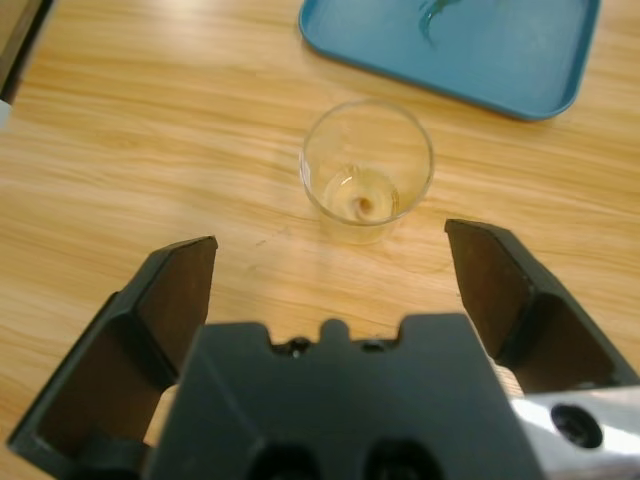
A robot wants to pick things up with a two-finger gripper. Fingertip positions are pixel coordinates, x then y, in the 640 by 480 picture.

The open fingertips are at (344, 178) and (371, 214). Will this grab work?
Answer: No

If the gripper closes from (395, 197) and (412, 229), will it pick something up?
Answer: Yes

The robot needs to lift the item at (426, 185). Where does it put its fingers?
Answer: [[383, 206], [397, 237]]

